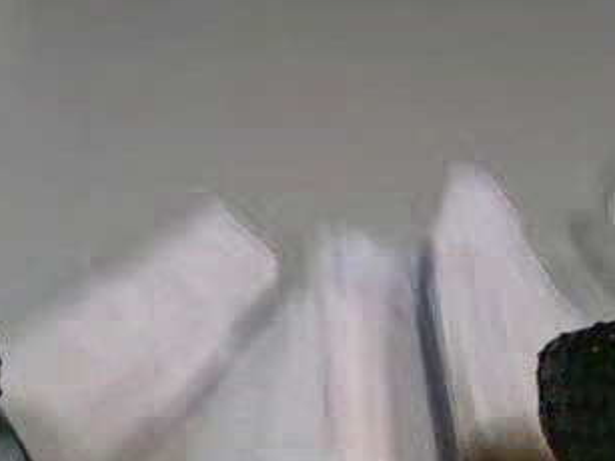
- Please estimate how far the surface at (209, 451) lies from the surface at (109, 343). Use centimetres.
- About 3.0 centimetres.
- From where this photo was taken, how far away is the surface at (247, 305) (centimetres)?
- About 18.2 centimetres.
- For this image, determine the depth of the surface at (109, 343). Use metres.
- About 0.154 metres.
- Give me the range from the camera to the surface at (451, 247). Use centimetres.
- About 19.2 centimetres.
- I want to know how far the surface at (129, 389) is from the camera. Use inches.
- About 5.8 inches.
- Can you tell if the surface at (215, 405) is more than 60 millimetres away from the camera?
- Yes.
